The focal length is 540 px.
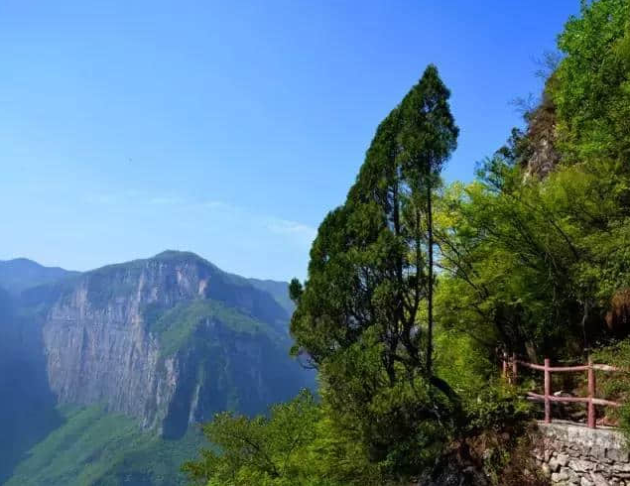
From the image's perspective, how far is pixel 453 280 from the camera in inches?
644

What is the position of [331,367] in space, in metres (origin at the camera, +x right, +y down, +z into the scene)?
(0.42, 3.07, 13.38)

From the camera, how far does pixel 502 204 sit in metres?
13.6

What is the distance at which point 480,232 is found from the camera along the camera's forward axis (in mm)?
14675

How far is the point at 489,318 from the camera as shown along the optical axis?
51.4ft

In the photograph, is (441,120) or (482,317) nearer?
(441,120)

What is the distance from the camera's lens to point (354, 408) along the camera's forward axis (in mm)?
13360

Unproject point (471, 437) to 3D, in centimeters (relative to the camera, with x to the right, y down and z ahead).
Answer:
(387, 481, 1339)

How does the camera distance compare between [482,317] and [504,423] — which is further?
[482,317]

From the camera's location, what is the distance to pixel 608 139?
1243 centimetres

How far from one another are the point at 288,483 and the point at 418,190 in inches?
429

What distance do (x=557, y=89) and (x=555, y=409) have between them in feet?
44.9

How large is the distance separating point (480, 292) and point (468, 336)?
2942 mm

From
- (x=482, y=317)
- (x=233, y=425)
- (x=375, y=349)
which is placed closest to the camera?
(x=375, y=349)

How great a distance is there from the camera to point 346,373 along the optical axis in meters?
13.3

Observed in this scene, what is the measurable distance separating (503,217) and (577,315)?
3.74 meters

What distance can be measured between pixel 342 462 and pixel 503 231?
8.11 metres

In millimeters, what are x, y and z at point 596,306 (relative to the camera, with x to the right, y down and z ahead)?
(7571, 1719, 14568)

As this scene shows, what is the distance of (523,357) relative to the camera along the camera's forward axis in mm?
15598

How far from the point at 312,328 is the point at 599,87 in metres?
9.28

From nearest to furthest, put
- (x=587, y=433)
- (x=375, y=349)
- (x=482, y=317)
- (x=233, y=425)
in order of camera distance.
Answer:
1. (x=587, y=433)
2. (x=375, y=349)
3. (x=482, y=317)
4. (x=233, y=425)

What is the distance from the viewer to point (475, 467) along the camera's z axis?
12.7 metres

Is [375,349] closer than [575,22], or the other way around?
[375,349]
